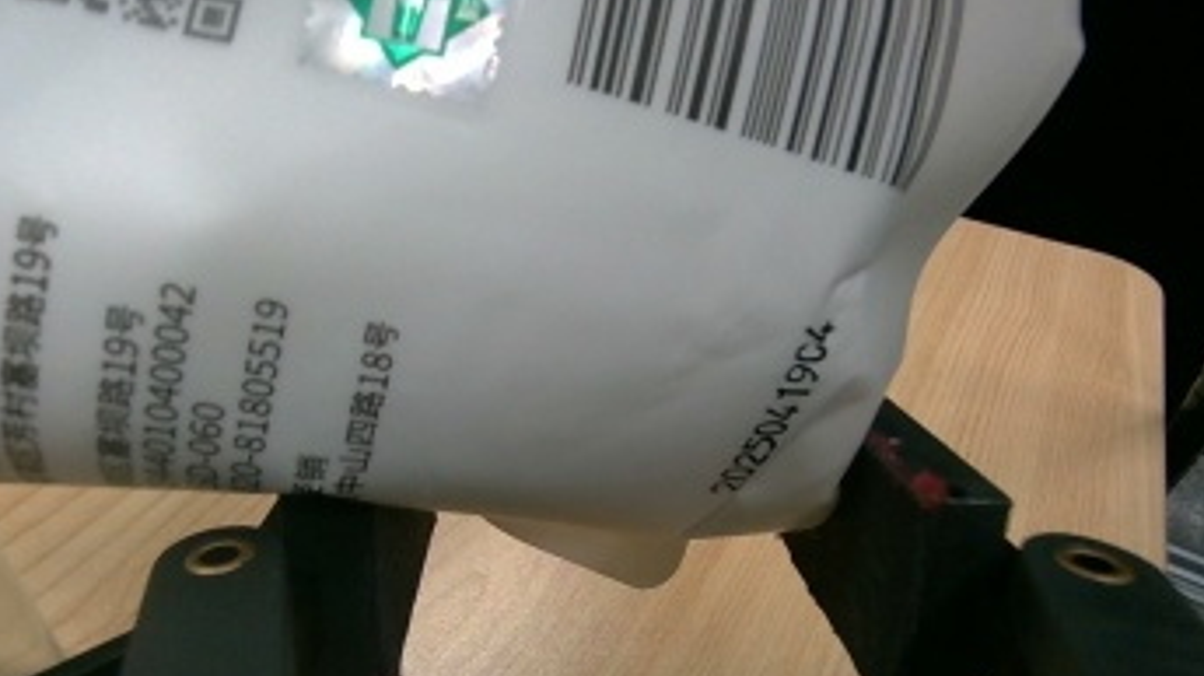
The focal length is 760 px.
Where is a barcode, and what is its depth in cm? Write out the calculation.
Position in the image: (792, 54)
Opposite edges: (582, 5), (945, 77)
Apparent span = sqrt((945 - 582)**2 + (77 - 5)**2) = 370 px
True span ~ 2.7 cm
Depth = focal length * true span / apparent span = 760 * 2.7 / 370 = 5.5 cm
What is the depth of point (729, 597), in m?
0.172
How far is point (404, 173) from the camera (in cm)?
4.9
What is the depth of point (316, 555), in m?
0.063
